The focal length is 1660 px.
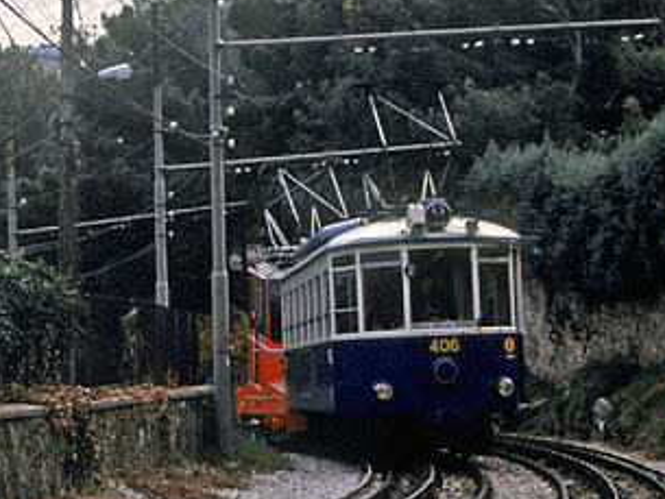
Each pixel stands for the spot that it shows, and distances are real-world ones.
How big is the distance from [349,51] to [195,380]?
60.3 ft

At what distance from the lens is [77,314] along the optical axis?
2302cm

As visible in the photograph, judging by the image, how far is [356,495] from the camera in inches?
784

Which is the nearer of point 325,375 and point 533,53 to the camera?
point 325,375

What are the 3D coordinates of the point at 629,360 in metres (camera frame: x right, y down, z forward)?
(6.01, 2.24, 34.59)

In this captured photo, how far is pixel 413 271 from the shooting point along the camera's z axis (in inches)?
841

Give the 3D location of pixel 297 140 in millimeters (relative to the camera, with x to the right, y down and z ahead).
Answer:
(-1071, -3347, 50886)

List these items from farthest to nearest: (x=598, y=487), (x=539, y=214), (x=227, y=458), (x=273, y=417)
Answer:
1. (x=539, y=214)
2. (x=273, y=417)
3. (x=227, y=458)
4. (x=598, y=487)

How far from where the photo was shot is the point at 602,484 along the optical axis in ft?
65.1

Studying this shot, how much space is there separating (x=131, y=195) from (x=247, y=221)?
7.72 meters

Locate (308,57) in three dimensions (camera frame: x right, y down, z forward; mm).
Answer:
(-756, -6087, 52481)

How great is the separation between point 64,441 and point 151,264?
124ft

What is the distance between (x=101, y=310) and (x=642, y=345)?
44.5ft

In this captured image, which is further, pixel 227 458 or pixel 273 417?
pixel 273 417

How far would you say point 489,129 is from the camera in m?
45.6

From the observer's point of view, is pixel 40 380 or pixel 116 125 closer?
pixel 40 380

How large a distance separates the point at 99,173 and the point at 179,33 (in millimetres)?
7271

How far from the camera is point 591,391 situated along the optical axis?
34.3 meters

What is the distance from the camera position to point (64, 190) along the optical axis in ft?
99.6

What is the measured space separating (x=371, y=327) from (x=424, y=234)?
54.5 inches

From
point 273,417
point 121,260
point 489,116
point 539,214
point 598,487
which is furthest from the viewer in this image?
point 121,260

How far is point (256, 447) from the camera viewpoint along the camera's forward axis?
26.6 m

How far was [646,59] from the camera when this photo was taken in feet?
144
